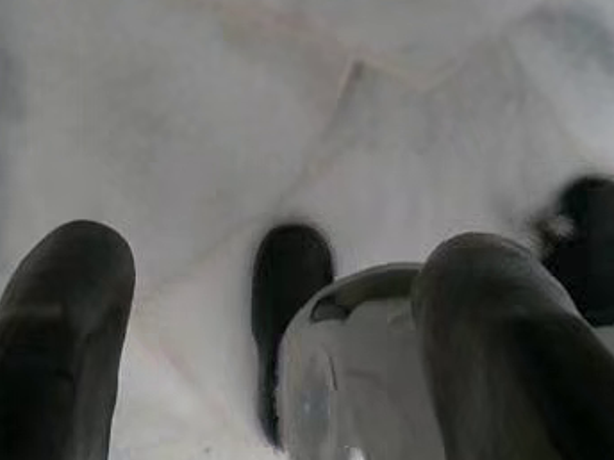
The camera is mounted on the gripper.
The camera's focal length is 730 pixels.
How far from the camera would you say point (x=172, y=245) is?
Around 613 millimeters.

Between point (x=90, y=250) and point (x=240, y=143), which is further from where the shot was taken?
Point (x=240, y=143).

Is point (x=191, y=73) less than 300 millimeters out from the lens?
No.

